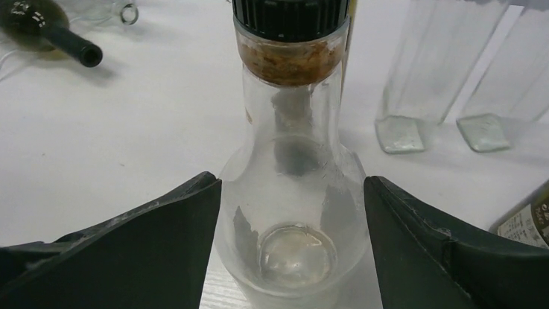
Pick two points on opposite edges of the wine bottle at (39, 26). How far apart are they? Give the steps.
Physical size ~ 7.1 cm
Endpoints: (24, 49), (55, 3)
Size in the image = sqrt((55 - 24)**2 + (49 - 3)**2) = 55 px
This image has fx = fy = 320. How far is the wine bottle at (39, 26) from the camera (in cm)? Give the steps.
Depth = focal length * physical size / size in the image = 320 * 7.1 / 55 = 41.3 cm
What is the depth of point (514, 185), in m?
0.33
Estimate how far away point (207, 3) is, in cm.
51.8
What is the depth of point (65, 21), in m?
0.41
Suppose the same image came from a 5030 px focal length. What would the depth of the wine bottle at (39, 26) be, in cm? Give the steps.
Depth = focal length * physical size / size in the image = 5030 * 7.1 / 55 = 649.3 cm
